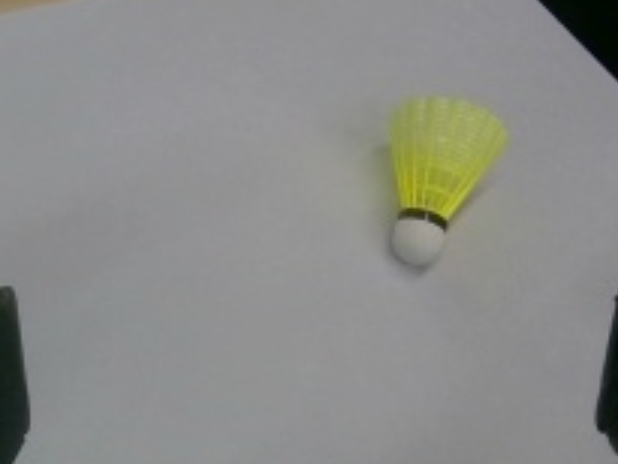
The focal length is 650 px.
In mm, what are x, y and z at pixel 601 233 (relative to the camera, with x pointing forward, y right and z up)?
(422, 179, -2)

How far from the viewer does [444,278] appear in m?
0.355

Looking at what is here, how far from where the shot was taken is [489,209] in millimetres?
396

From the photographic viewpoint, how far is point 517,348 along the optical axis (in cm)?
34.9

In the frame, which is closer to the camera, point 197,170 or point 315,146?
point 197,170

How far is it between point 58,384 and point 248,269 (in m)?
0.103

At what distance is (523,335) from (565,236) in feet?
0.279

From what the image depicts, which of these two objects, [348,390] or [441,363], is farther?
[441,363]

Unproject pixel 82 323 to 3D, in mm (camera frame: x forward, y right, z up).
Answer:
(266, -96, -39)

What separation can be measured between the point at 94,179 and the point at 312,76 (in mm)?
155

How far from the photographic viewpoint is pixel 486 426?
1.039ft

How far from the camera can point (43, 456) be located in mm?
233

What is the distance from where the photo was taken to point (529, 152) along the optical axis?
0.437 metres

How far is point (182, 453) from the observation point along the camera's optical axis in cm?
25.4

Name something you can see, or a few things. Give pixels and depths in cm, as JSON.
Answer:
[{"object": "shuttlecock", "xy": [444, 170], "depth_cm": 34.3}]

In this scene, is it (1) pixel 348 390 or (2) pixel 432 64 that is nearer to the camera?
(1) pixel 348 390

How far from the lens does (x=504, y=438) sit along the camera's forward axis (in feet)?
1.041

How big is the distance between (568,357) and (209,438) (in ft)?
0.671
